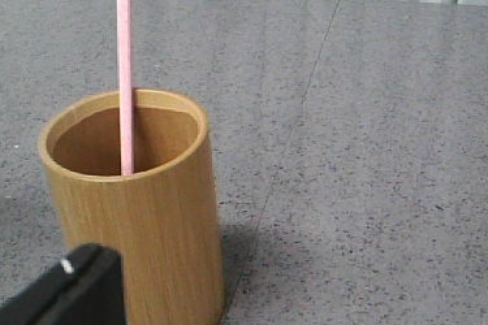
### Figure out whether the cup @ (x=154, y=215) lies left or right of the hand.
left

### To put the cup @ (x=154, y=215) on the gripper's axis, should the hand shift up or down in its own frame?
down

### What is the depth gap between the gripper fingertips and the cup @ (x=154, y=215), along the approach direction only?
16.8 centimetres

